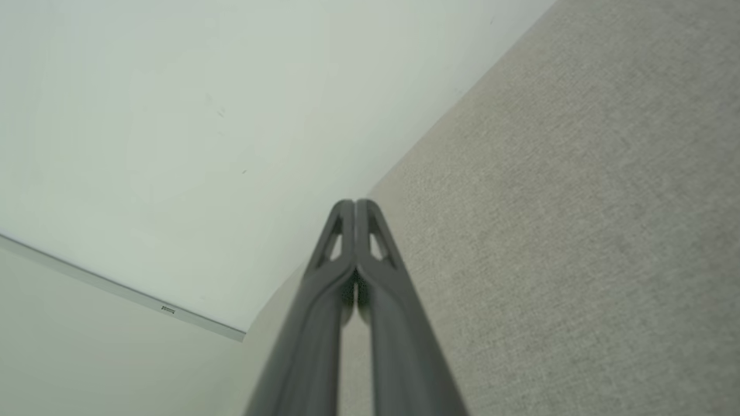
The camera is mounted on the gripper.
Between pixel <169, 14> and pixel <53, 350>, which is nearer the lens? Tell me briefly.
pixel <169, 14>
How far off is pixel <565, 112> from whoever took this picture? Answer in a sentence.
The depth is 26.8 centimeters.
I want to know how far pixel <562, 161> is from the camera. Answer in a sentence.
It's roughly 24.9 centimeters from the lens.
